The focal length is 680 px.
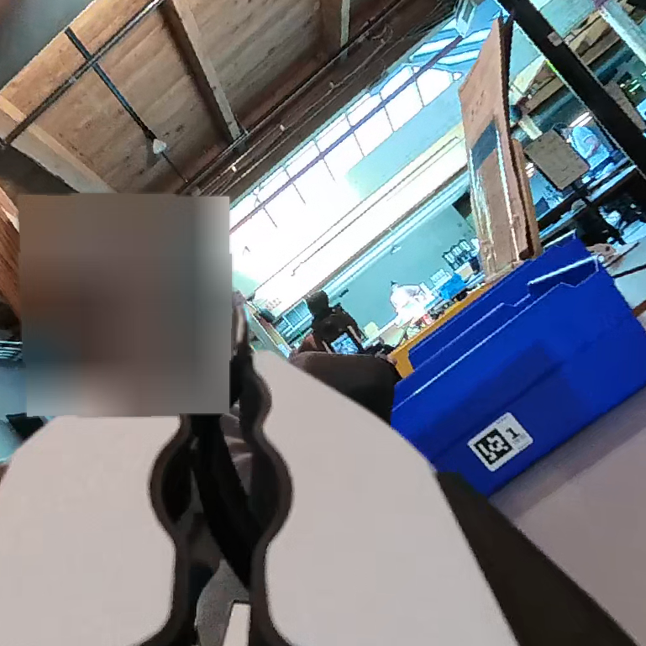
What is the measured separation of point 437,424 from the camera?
21.62 inches

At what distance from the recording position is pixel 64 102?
14.641 ft

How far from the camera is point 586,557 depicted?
0.36 meters

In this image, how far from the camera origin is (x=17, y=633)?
0.210 ft
